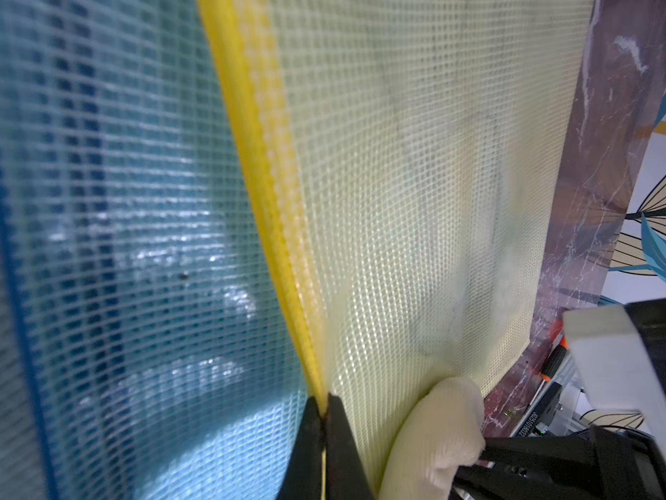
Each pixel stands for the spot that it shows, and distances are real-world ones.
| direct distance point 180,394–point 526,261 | 232 millimeters |
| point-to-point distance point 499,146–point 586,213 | 237 millimeters |
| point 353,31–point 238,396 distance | 106 millimeters |
